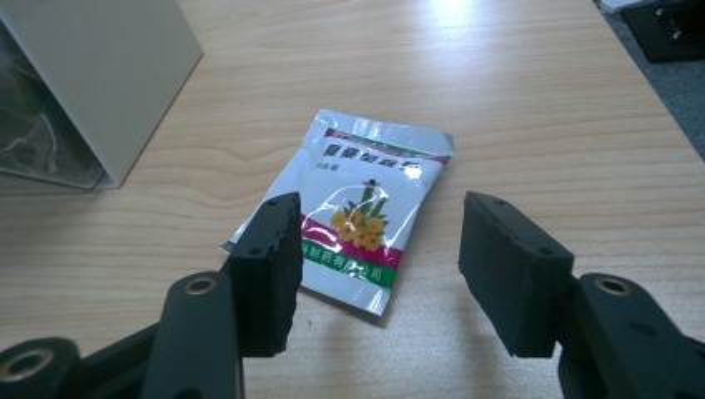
Between the spot at pixel (586, 87) and the spot at pixel (418, 306), the one more in the foreground is the spot at pixel (418, 306).
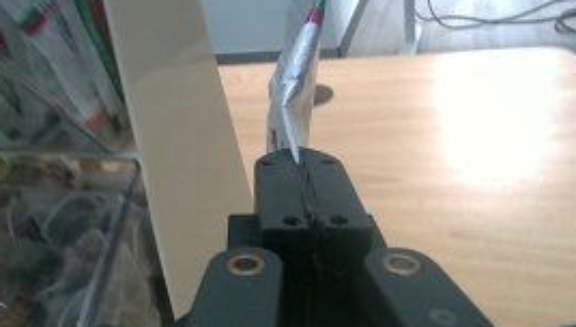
Between the table at pixel (488, 130) and the organiser box at pixel (166, 106), the one more in the foreground is the organiser box.
